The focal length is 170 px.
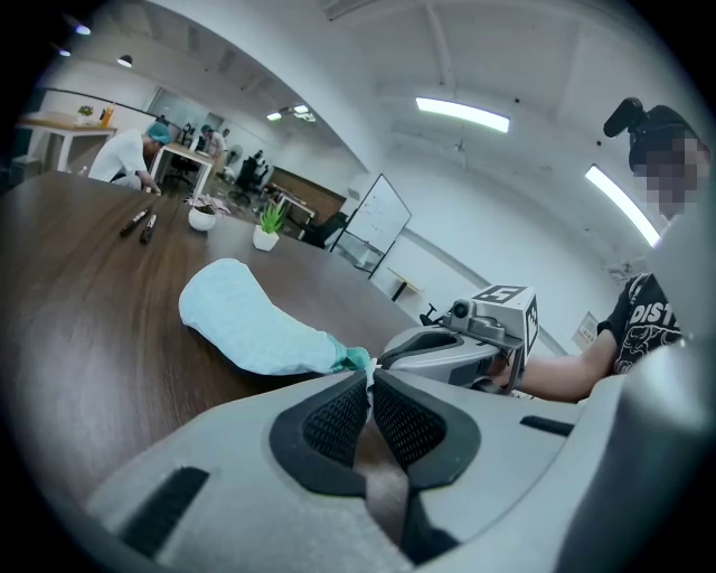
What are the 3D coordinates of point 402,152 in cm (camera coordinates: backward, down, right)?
(-305.2, -289.4, 80.5)

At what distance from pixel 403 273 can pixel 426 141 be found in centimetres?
258.0

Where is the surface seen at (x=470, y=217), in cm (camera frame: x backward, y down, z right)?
(-248.1, -116.9, 178.5)

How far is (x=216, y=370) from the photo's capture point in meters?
0.122

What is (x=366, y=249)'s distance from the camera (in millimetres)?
2787

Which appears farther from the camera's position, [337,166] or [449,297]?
[337,166]

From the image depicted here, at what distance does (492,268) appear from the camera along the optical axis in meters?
2.331

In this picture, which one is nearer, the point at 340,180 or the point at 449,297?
the point at 449,297

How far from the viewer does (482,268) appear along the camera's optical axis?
2.409m

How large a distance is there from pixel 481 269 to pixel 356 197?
9.374 feet

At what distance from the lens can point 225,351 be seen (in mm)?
128

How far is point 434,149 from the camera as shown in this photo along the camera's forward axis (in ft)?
8.425

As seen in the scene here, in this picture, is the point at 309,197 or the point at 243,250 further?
the point at 309,197

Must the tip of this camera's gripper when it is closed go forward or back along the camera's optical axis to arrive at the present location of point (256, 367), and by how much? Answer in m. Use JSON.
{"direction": "forward", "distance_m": 0.027}

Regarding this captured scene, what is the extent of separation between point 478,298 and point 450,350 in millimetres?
99

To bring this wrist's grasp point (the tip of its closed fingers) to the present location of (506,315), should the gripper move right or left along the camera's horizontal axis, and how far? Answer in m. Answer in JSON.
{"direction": "right", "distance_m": 0.134}

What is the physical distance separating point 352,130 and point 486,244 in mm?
2989

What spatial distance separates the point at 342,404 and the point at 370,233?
8.539 feet

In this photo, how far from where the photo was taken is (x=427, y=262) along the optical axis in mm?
2884

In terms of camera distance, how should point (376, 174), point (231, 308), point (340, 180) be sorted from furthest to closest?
point (340, 180) → point (376, 174) → point (231, 308)

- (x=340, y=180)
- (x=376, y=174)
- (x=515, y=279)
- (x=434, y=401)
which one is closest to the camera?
(x=434, y=401)

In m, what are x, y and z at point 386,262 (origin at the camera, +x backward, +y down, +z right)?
(-3.239, -0.470, 0.422)

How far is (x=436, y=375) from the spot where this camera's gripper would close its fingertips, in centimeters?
4.7

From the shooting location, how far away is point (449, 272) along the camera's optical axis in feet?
8.919

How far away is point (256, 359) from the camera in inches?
5.51

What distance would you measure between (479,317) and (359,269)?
2802 mm

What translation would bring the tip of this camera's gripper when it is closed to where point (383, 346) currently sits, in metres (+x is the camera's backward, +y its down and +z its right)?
(-0.254, 0.080, 0.033)
